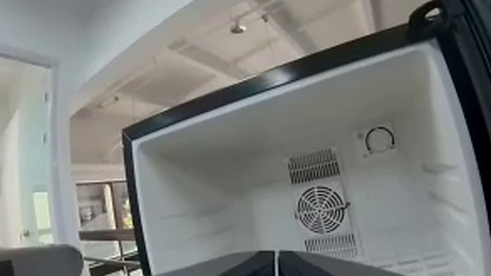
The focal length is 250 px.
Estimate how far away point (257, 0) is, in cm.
301.1
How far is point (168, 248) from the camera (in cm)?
31.8
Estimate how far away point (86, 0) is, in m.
1.965
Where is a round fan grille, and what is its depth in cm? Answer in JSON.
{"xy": [320, 208], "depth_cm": 40.7}
